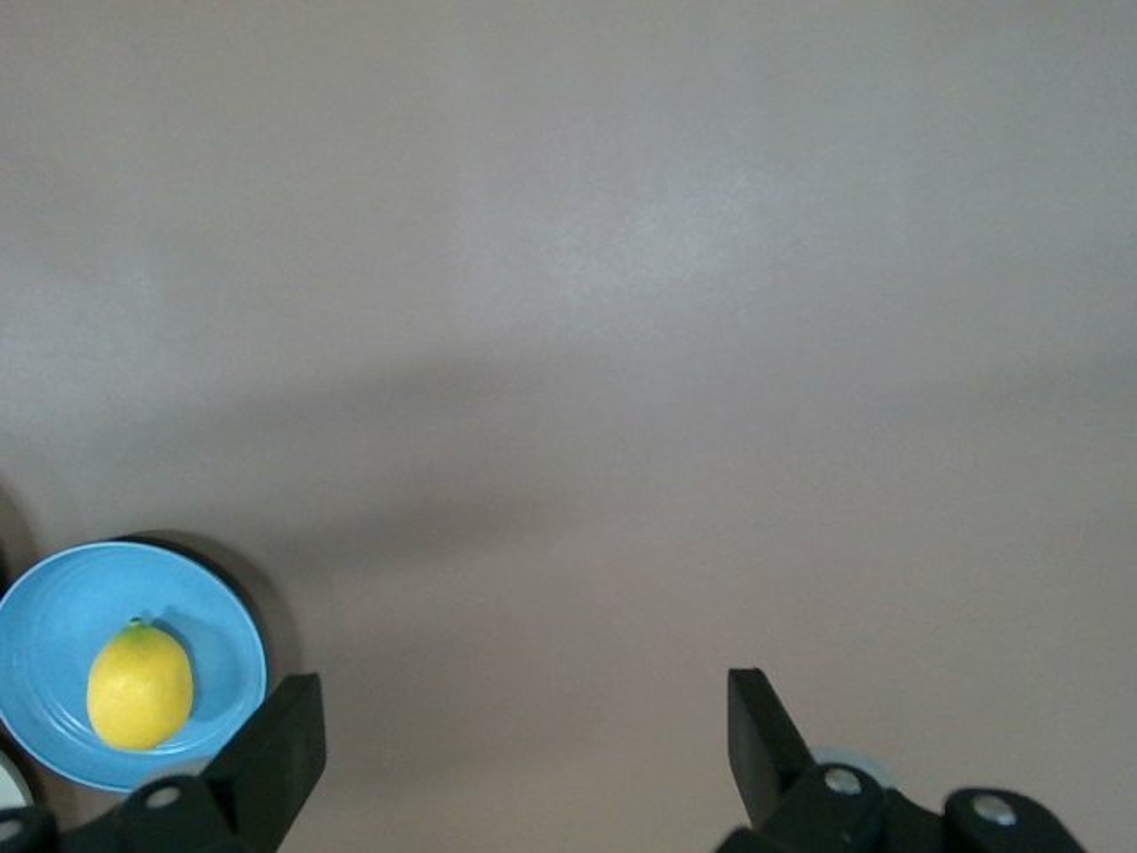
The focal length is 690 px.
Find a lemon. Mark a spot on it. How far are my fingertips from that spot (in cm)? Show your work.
Where the fingertips would meet: at (527, 679), depth ~ 16.4 cm
Lemon: at (139, 685), depth ~ 46.4 cm
Ahead = object depth - fingertip depth = 46.4 - 16.4 = 30.0 cm
Right of the fingertips ~ -28.5 cm
Down from the fingertips ~ 11.5 cm
Total distance = sqrt(ahead**2 + right**2 + down**2) = sqrt(30.0**2 + (-28.5)**2 + 11.5**2) = 42.9 cm
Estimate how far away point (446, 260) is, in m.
0.485
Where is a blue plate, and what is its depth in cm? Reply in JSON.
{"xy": [80, 596], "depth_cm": 50.4}
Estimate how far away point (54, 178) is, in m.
0.464
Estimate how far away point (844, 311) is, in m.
0.503
